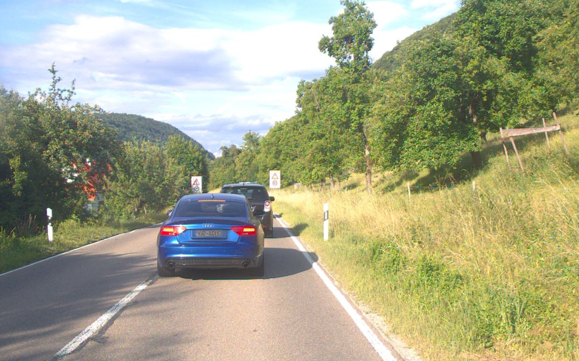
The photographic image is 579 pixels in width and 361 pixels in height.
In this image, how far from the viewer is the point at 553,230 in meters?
9.09

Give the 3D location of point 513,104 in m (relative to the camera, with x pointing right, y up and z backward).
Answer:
(9.28, 3.01, -25.13)

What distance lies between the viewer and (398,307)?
7329 millimetres

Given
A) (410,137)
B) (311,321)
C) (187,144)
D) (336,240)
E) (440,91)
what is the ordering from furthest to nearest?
(187,144)
(410,137)
(440,91)
(336,240)
(311,321)

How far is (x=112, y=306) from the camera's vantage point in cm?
764

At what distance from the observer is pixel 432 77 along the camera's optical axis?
23.9 metres

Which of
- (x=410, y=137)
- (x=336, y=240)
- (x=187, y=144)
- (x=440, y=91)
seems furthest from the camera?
(x=187, y=144)

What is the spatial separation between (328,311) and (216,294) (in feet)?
6.16

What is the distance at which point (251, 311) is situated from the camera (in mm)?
7349

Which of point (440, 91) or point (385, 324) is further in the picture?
point (440, 91)

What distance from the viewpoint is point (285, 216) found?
29.5 metres

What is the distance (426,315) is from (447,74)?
1800 centimetres

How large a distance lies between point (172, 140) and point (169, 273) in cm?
7010

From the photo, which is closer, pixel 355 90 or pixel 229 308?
pixel 229 308

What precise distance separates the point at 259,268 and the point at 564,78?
363 inches

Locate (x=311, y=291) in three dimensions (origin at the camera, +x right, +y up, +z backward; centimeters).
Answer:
(33, -157, -889)

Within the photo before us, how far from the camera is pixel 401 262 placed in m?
10.2

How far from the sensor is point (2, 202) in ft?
62.3

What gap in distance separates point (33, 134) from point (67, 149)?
5.46ft

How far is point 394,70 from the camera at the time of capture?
29336 mm

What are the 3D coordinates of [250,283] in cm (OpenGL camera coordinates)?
(-62, -157, -951)

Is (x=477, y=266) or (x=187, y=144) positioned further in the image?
(x=187, y=144)

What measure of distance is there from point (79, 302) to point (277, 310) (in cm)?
272
